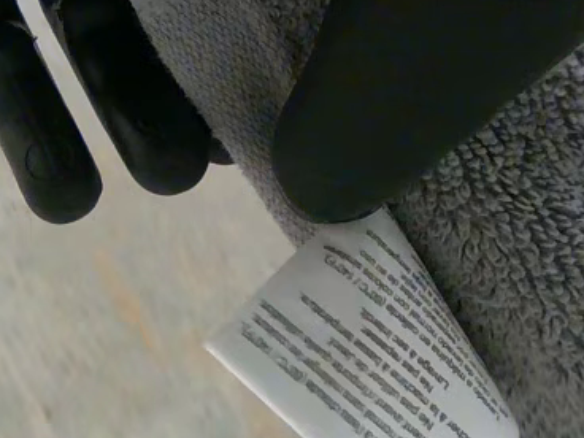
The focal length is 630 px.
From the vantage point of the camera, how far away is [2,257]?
565 mm

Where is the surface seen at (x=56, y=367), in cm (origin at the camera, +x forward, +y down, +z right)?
(53.7, 13.1, -20.8)

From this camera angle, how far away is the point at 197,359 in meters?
0.532

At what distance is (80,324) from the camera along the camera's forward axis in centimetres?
54.5

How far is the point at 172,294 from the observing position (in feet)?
1.792

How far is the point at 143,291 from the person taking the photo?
548 millimetres

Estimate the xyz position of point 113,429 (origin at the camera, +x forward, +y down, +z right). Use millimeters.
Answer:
(522, 178, -152)

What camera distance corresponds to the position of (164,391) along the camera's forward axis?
20.74 inches

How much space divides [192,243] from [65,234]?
0.400 feet

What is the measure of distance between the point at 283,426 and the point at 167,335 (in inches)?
4.88

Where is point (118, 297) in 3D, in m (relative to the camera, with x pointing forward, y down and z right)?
(0.548, 0.070, -0.156)

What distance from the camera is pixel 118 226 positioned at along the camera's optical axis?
1.853 feet

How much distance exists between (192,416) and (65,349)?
12.8 cm

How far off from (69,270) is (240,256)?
159mm

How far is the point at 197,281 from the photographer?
1.797ft

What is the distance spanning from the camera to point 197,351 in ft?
1.749
